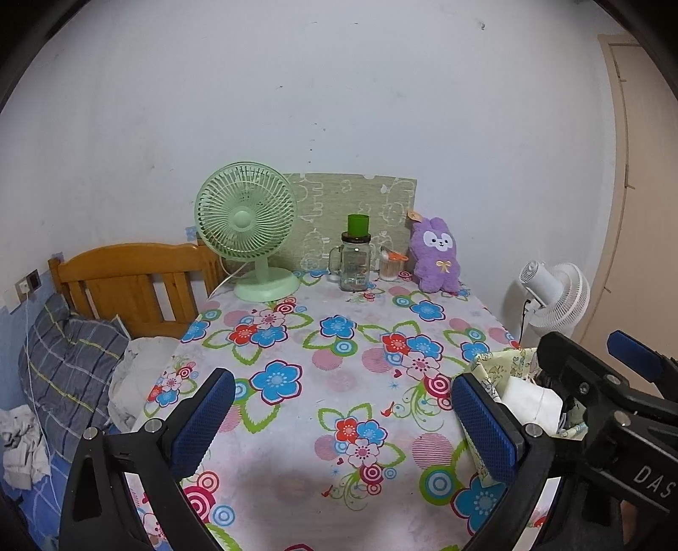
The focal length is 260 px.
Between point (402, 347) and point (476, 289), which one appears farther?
point (476, 289)

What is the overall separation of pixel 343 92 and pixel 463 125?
366 mm

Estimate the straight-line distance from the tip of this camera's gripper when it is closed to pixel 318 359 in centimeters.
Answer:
32.2

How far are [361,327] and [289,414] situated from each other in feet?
0.806

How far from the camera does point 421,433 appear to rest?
0.310m

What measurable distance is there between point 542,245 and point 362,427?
980 millimetres

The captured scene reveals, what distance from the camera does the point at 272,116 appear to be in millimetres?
563

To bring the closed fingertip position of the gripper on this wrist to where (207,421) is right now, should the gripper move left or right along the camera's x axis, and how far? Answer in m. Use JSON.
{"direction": "left", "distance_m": 0.051}

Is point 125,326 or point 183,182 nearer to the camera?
point 183,182

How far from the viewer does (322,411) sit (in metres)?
0.344

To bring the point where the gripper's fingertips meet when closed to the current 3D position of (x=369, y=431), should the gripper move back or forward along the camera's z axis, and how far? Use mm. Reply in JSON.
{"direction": "forward", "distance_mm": 186}

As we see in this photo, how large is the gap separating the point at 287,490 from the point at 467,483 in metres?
0.216

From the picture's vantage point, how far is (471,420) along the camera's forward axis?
8.7 cm

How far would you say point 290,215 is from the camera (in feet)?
1.677

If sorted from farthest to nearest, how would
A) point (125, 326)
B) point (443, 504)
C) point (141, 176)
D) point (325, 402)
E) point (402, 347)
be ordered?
point (125, 326)
point (141, 176)
point (402, 347)
point (325, 402)
point (443, 504)

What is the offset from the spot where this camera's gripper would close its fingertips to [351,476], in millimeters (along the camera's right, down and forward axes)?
(12, 178, 125)

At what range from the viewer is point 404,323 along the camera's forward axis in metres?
0.547

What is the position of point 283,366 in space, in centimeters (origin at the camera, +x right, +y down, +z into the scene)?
(-9.9, 11.9, 42.3)

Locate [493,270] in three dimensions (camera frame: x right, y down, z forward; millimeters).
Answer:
(548, -93, 834)

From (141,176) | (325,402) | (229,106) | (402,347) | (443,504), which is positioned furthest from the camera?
(141,176)

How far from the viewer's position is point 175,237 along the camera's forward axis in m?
0.686

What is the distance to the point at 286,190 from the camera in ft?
1.579

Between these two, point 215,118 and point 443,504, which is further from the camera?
point 215,118

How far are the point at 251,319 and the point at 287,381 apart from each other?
0.662 ft

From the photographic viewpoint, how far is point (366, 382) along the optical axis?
0.395 m

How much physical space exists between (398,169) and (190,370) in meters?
0.700

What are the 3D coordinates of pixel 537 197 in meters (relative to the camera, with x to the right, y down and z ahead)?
(0.716, -0.361, 0.708)
